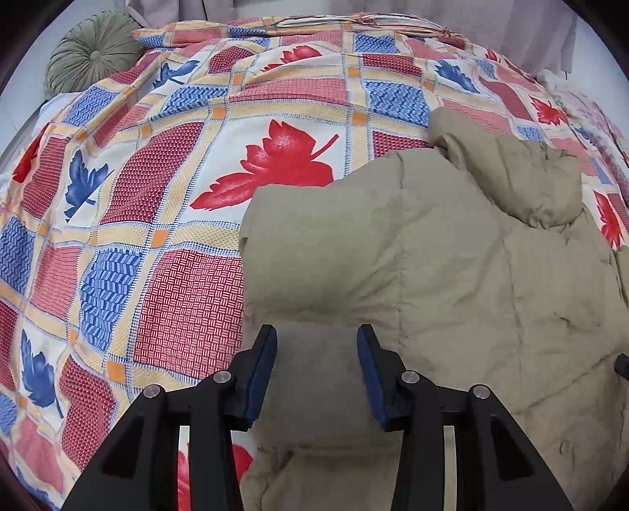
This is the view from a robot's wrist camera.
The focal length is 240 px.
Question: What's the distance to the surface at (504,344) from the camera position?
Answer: 11.5 cm

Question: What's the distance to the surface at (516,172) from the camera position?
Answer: 16.2 cm

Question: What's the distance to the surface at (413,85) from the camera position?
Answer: 27.2 cm

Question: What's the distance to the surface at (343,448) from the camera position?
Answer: 10.4 cm

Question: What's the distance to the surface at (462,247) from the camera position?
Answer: 14.5 cm

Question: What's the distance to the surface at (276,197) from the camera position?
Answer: 15.9 cm

